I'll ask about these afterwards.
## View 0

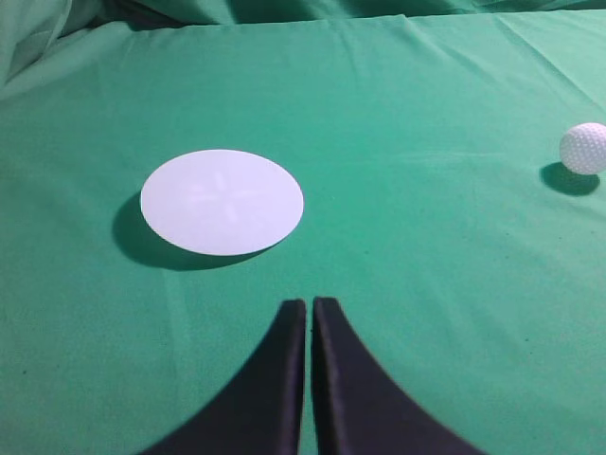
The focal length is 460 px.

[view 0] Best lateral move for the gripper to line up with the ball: right.
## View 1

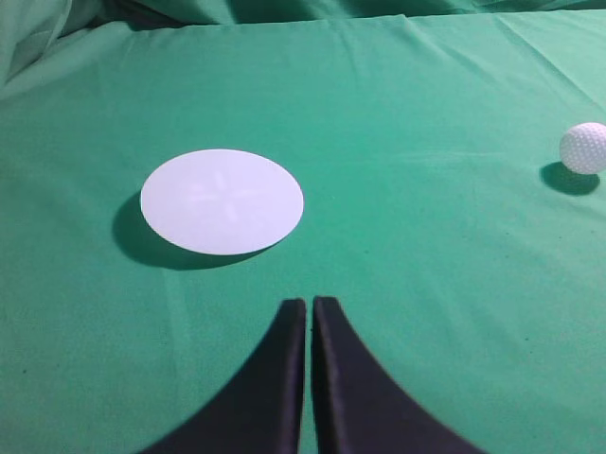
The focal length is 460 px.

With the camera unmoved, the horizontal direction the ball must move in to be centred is left.
